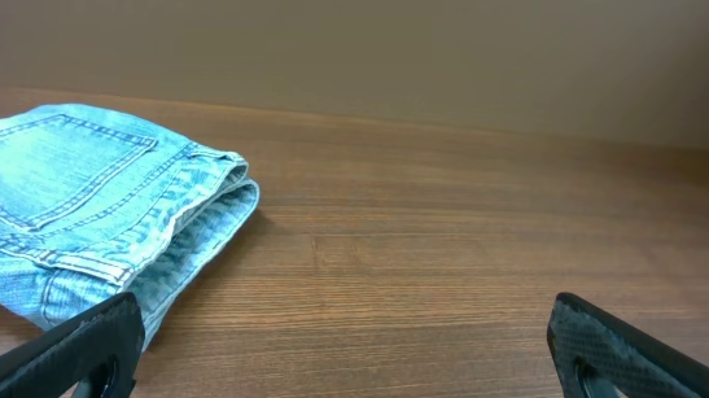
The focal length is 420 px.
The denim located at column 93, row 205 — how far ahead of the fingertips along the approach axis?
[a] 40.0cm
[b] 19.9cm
b
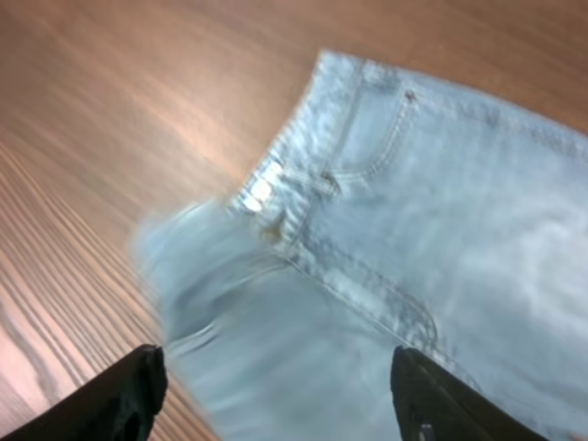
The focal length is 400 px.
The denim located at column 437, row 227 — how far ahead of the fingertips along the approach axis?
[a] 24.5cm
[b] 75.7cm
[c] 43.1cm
a
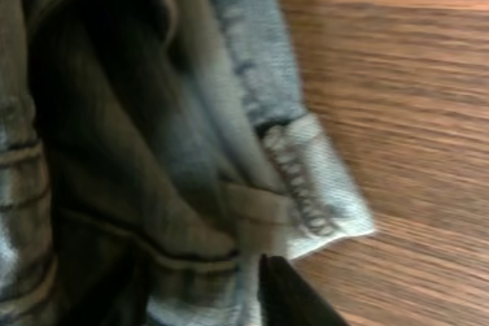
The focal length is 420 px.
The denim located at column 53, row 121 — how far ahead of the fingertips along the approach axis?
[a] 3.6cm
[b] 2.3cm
b
